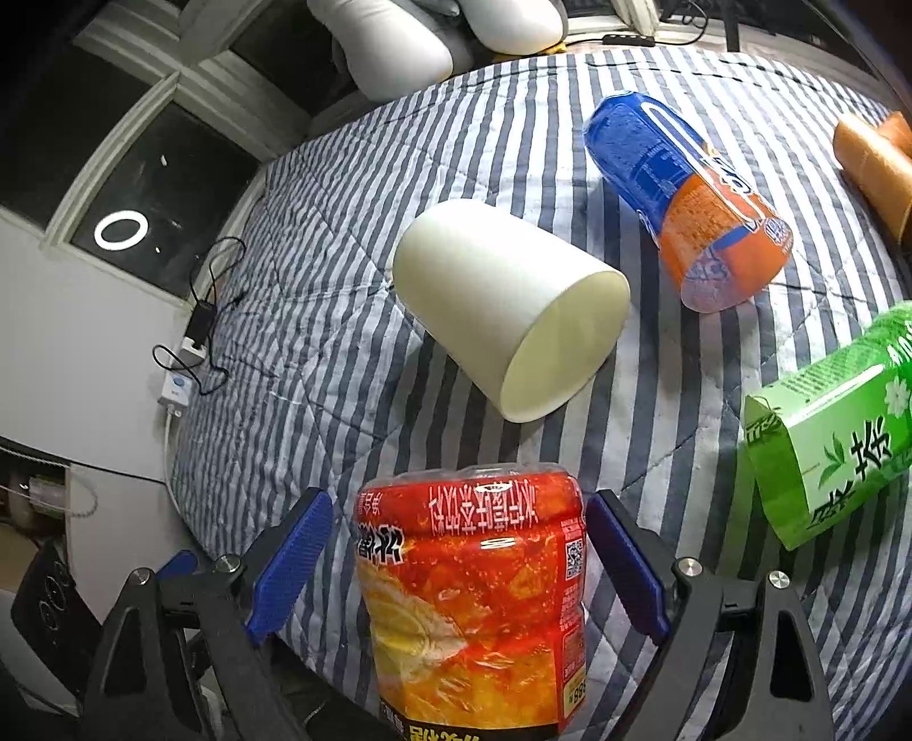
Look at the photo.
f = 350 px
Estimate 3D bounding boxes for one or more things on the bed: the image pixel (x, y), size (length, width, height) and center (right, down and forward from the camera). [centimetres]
1. white paper cup: [529, 316], [9.1, 7.0, 7.2], [2.2, -3.2, 15.9] cm

